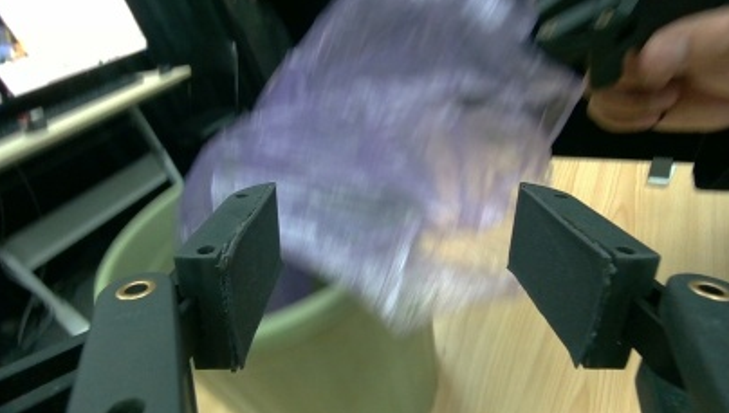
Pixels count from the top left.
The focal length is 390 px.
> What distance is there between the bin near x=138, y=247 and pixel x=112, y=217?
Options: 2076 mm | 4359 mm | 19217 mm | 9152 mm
2076 mm
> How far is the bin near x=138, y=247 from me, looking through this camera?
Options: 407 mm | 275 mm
275 mm
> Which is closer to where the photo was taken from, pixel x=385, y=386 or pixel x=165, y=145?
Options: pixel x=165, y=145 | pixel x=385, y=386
pixel x=385, y=386
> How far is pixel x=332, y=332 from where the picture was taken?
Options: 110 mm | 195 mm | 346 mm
195 mm
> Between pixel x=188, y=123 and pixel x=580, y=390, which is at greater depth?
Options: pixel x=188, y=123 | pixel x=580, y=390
pixel x=188, y=123
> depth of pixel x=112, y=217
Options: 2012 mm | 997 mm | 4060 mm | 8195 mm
2012 mm
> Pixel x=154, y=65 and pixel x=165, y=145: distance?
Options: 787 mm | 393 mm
393 mm
